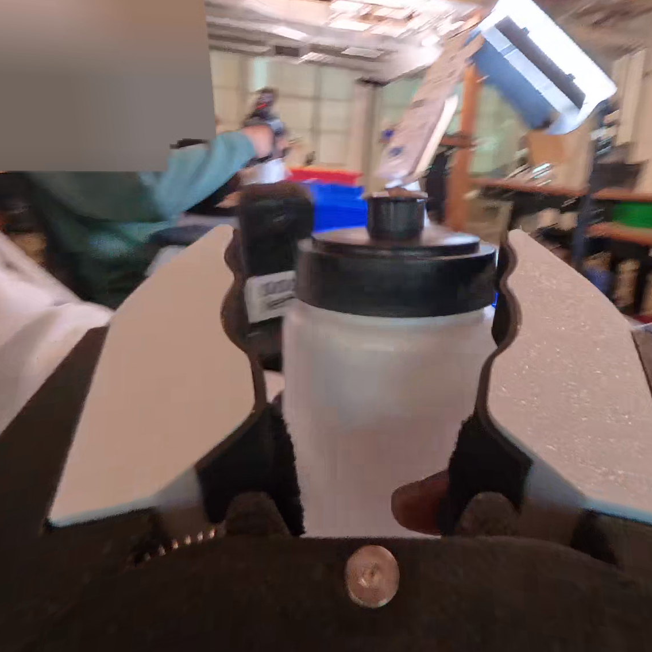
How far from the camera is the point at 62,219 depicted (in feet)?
3.051

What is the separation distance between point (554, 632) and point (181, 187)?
36.81 inches

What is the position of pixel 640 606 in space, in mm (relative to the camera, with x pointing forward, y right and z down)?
(51, 34, 29)

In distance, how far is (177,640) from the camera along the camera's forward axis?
0.052 m

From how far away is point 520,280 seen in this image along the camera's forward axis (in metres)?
0.099

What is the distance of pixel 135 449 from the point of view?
0.073 m

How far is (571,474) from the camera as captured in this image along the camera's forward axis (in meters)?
0.065

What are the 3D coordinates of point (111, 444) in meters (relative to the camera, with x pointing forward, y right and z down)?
(0.074, -0.030, 0.016)

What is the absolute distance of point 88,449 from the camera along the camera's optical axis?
74 mm

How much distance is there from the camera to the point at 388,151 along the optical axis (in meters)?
1.328

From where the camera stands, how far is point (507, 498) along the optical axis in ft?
0.238

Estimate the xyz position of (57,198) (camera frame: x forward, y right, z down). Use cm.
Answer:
(89.8, -49.9, -25.3)

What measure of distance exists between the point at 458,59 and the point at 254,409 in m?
1.288

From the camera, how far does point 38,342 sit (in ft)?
1.160
